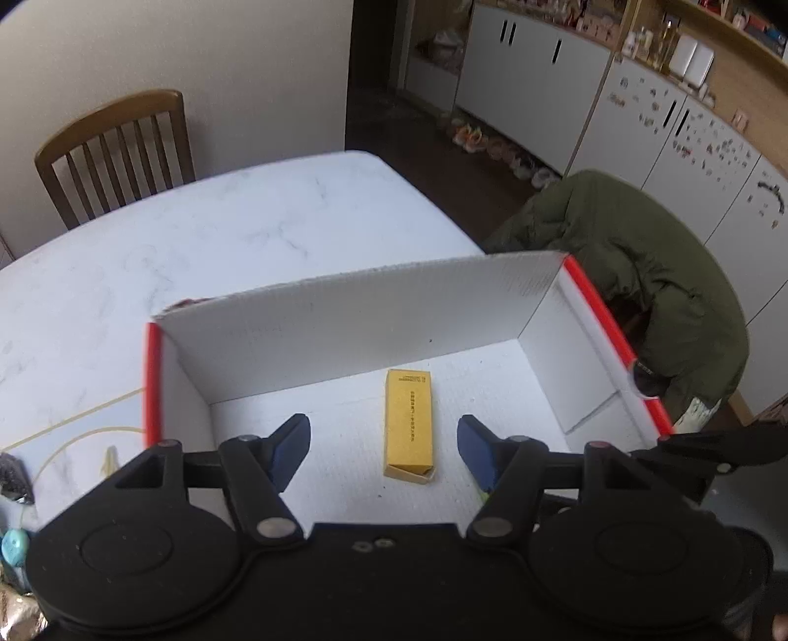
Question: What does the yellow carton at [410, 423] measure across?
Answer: 3.2 cm.

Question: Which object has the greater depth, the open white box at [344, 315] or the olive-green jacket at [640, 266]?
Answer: The olive-green jacket.

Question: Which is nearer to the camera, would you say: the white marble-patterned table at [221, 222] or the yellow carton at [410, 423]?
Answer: The yellow carton.

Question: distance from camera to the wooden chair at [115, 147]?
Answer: 70.0 cm.

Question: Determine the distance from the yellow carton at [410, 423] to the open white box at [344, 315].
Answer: 8.1 cm.

